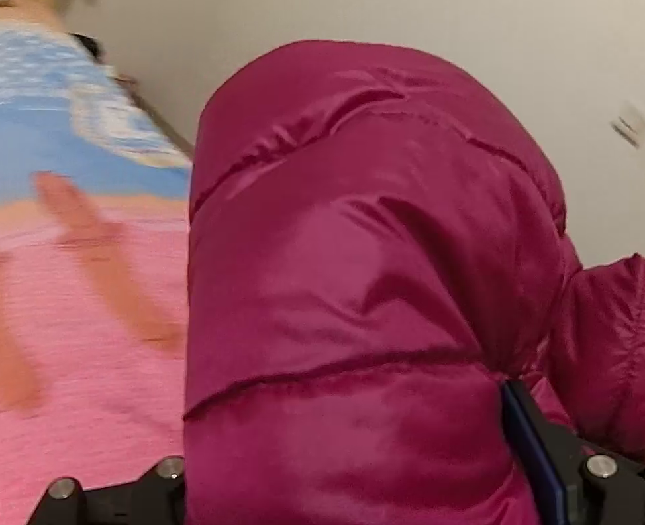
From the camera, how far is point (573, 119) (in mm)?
890

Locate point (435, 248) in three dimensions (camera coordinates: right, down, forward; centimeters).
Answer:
(2.8, -0.4, 9.7)

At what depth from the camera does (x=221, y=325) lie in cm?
8.6

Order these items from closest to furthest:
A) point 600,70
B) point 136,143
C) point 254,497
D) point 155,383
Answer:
point 254,497, point 155,383, point 136,143, point 600,70

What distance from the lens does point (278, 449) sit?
0.066 metres

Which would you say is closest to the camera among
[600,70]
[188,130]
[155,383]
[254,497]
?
[254,497]

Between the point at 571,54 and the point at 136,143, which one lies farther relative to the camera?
the point at 571,54

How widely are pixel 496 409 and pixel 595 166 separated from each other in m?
1.082

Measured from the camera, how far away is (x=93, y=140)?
483 mm

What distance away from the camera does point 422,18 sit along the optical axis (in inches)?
41.78

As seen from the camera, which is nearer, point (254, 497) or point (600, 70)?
point (254, 497)

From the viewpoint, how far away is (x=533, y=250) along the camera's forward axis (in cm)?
11.7

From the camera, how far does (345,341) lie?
79mm

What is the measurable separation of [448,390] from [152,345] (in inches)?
9.92

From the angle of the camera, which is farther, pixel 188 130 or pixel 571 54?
pixel 188 130

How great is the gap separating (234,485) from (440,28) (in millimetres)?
1273

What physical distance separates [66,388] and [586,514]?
27.7 cm

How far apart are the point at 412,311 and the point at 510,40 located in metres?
1.168

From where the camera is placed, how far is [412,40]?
1095 millimetres

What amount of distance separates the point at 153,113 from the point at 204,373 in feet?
7.037

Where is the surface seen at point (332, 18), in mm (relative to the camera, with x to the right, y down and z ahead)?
(6, -837, 1227)

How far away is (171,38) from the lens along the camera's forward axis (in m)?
1.705

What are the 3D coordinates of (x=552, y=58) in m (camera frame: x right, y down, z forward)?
(0.600, -0.573, 0.880)
